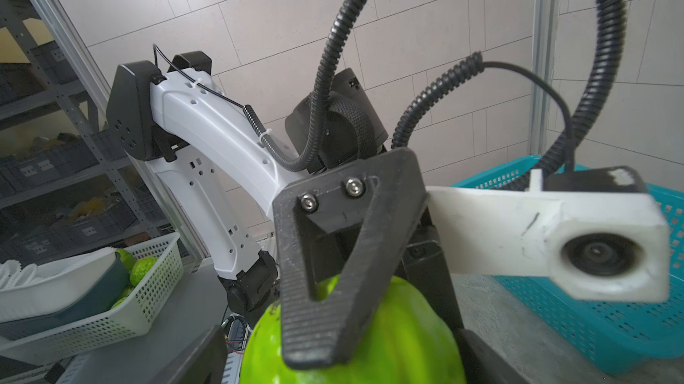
The vertical component of the ribbed black hose @ (613, 19)'s offset from the gripper axis, in the wrist image, is 100 mm up.
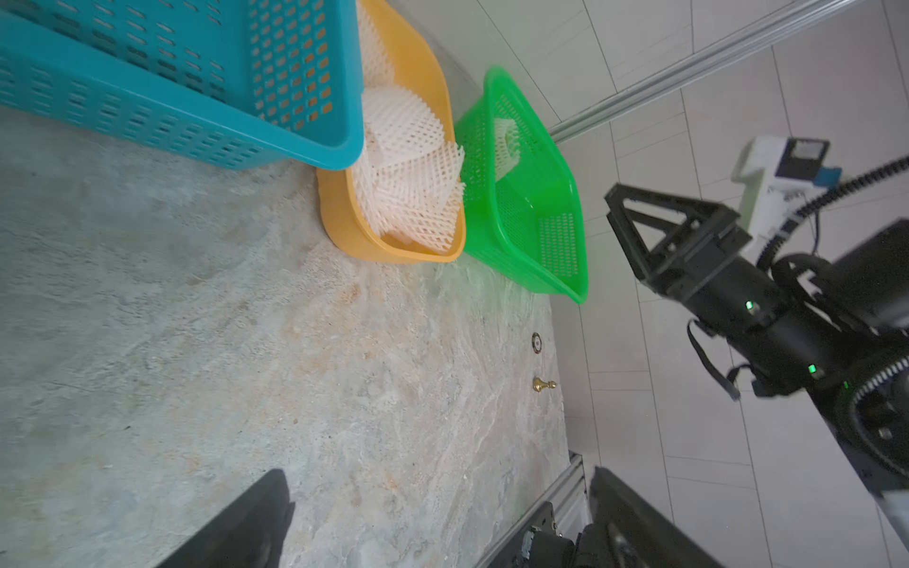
The vertical component of the blue basket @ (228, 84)'s offset from the gripper axis, in the wrist image, is 116 mm up.
